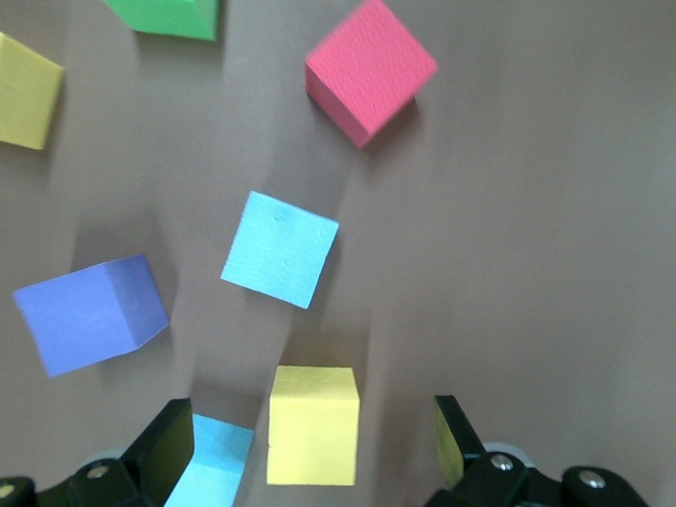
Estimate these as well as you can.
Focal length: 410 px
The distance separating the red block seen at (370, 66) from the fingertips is 20 cm.
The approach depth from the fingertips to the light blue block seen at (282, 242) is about 10 cm.
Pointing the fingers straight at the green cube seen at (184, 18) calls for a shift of 9 cm to the left and 20 cm up.
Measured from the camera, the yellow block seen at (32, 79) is 27 cm away.
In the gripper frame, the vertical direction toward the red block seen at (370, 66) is up.
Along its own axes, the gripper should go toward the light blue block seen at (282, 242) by 2 cm to the left and 6 cm up.
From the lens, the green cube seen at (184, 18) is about 26 cm away.
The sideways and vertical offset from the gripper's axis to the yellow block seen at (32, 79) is 20 cm to the left and 16 cm up.
